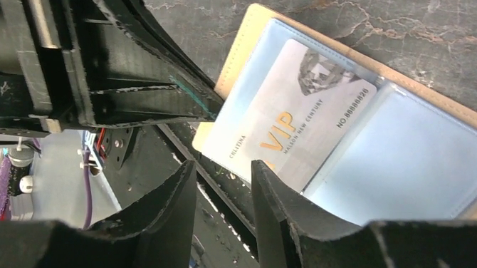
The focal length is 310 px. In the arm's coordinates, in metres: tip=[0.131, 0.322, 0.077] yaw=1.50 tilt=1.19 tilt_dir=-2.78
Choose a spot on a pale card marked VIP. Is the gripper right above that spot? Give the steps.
Pale card marked VIP: pixel (289, 126)
Where the gripper would land: (284, 165)
Offset right in the image ≈ 0.007 m
Offset up in the image ≈ 0.023 m
Image right, in the arm's axes = (cos(yaw), sin(yaw)) = (cos(1.50), sin(1.50)) = (0.071, 0.997)
Image up, in the arm's axes = (-sin(yaw), cos(yaw)) = (-0.997, 0.071)
Move = offset right · image right + offset up · image up = 0.007 · (0.071, 0.997) + 0.023 · (-0.997, 0.071) = (-0.022, 0.009) m
Target = tip + move = (0.131, 0.322) + (-0.022, 0.009) = (0.109, 0.331) m
Distance to move = √((-0.022)² + 0.009²) = 0.024 m
Lined up (within 0.02 m)? 0.024 ≥ 0.02, so no
